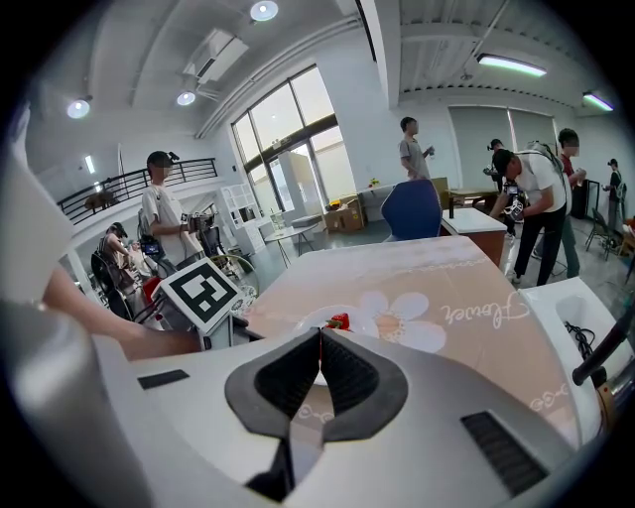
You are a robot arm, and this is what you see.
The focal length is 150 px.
Input: Check: the spot at pixel (349, 253) nearer than 28 cm to camera?
Output: No
Input: Which is closer: the spot at pixel (332, 138), the spot at pixel (325, 260)?
Output: I'd say the spot at pixel (325, 260).
Input: How far from the spot at pixel (237, 272) is the spot at pixel (231, 181)? Report lengths in cm. No need to be exact.
Output: Approximately 375 cm.
